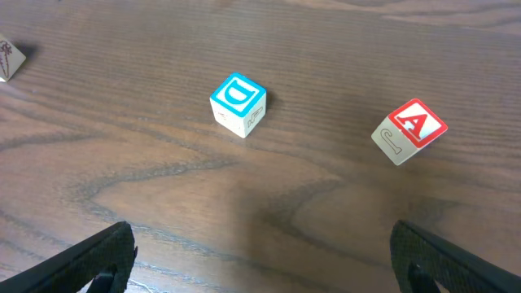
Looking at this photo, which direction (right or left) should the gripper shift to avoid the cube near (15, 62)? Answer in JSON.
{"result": "right"}
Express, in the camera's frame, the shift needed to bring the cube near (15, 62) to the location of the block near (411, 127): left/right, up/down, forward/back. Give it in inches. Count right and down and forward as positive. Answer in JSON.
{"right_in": 12.3, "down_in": 2.4, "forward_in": -2.2}
